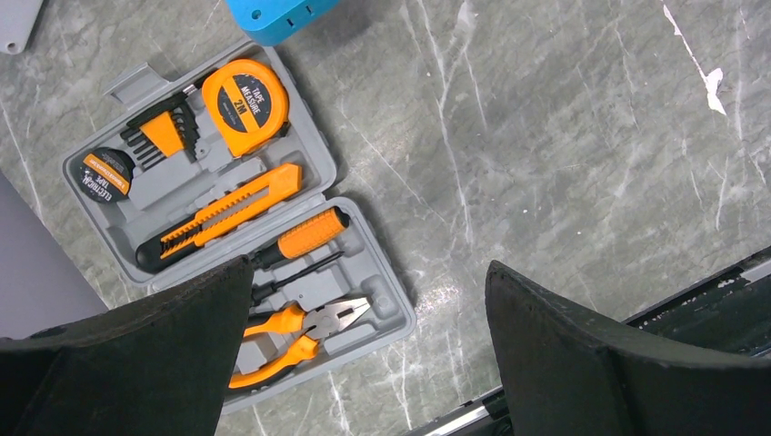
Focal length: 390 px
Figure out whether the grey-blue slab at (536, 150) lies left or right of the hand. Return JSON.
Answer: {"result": "right"}
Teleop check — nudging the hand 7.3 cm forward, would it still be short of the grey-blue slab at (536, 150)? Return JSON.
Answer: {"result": true}
